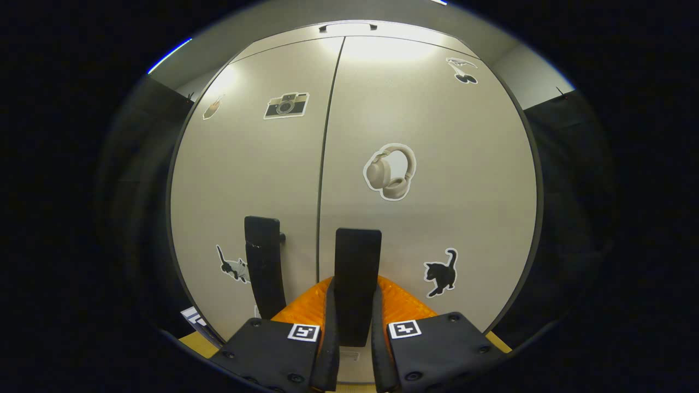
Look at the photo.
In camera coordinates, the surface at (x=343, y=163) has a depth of 15.0 centimeters.
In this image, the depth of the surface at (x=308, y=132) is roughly 15.5 centimeters.
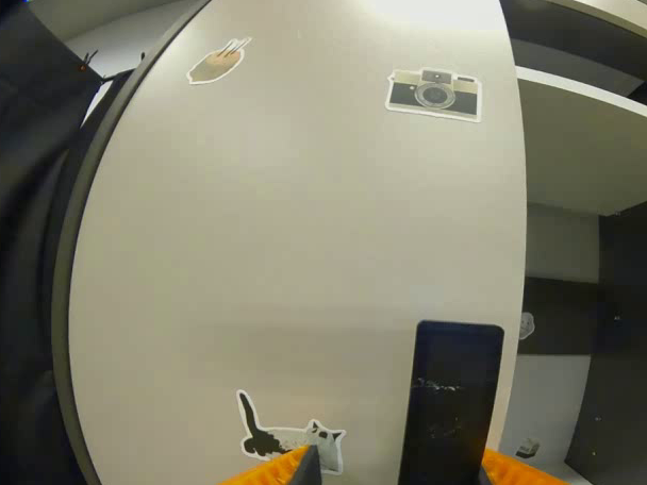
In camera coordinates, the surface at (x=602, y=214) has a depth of 35.8 centimeters.
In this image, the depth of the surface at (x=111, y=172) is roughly 19.0 centimeters.
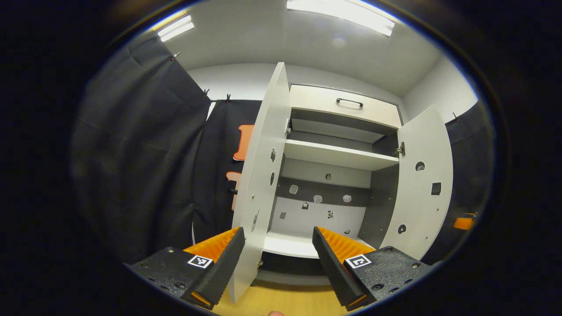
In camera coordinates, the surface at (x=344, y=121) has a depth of 51.6 centimeters.
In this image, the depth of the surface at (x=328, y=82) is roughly 167.1 centimeters.
